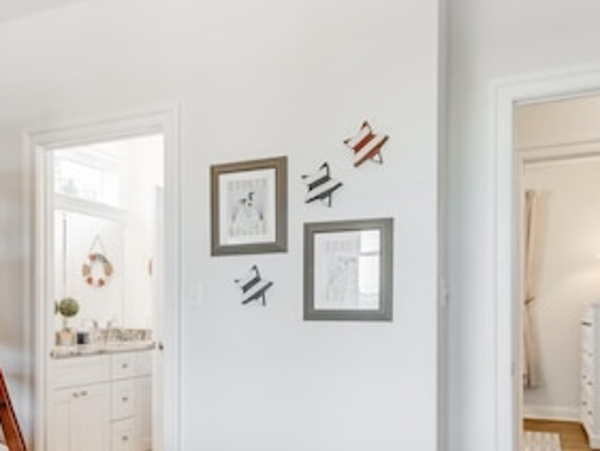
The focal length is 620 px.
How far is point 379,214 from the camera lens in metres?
2.56

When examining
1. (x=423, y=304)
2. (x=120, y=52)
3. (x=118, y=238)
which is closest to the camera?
(x=423, y=304)

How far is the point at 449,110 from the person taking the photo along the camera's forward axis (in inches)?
111

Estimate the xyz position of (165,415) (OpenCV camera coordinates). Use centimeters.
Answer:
(-64, 91, 279)

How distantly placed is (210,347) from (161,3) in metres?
1.65

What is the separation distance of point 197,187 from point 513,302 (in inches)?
57.4

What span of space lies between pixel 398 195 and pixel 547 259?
4537mm

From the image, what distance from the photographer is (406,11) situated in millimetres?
2630

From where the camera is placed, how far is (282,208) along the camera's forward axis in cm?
269

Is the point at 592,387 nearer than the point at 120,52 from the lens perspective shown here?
No

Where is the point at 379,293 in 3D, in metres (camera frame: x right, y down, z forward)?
(0.30, 0.28, 2.52)

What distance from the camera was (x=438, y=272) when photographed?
249cm

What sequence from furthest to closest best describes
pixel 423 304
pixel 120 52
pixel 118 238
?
pixel 118 238 → pixel 120 52 → pixel 423 304

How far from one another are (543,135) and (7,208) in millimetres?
3037

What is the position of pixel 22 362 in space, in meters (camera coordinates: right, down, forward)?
(-1.51, 0.74, 3.11)

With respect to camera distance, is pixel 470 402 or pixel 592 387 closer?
pixel 470 402

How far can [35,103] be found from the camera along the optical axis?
324 cm

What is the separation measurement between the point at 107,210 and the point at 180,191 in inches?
86.2

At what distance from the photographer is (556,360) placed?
642 cm

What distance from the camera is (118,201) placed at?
5006 millimetres

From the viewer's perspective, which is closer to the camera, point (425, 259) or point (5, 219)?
point (425, 259)

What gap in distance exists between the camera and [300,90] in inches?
108

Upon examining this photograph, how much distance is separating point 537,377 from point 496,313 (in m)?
4.21
